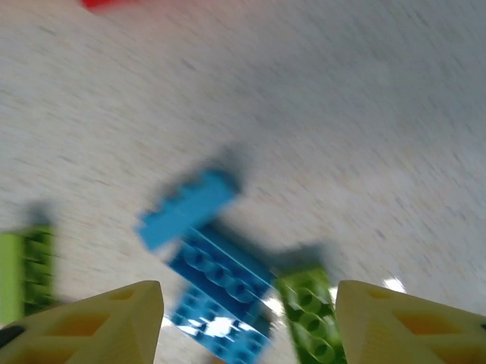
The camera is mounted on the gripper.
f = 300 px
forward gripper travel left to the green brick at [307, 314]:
57 mm
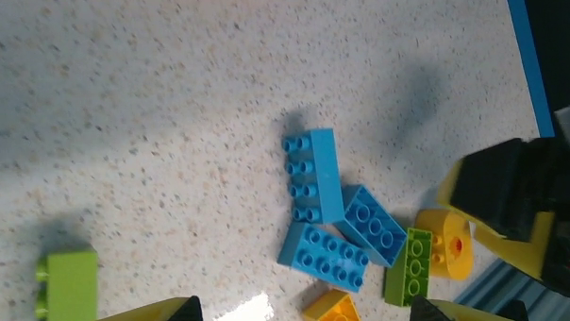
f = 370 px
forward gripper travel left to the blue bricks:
138 mm
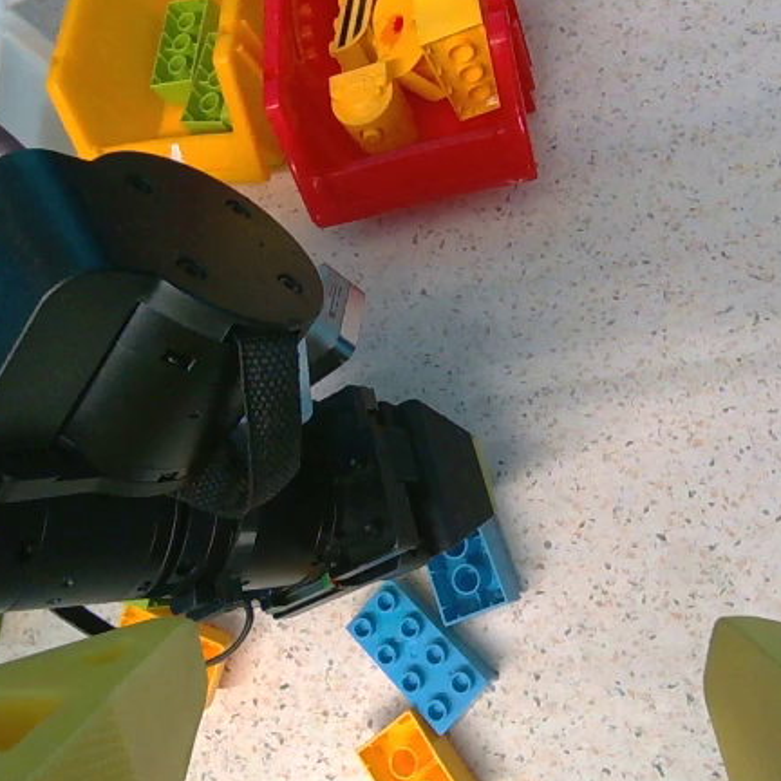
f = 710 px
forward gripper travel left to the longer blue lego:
159 mm
